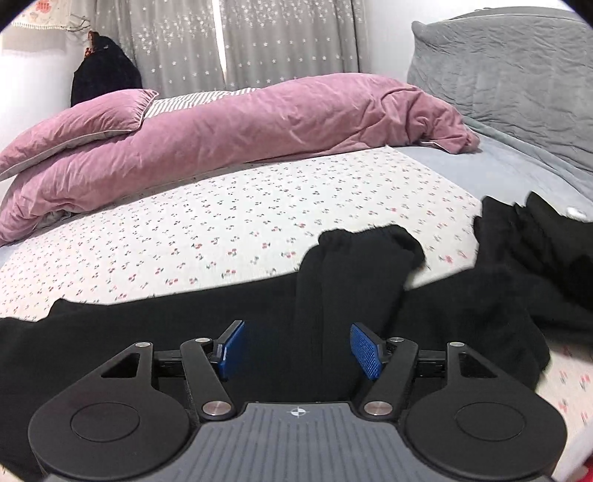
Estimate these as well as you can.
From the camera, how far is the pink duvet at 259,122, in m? Approximately 0.609 m
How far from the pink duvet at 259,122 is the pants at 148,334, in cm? Approximately 55.6 cm
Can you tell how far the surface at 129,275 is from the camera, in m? Approximately 0.341 m
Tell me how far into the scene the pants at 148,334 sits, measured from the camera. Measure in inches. Approximately 9.0 in
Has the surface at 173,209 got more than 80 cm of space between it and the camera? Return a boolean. False
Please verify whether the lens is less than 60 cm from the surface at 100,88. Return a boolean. False
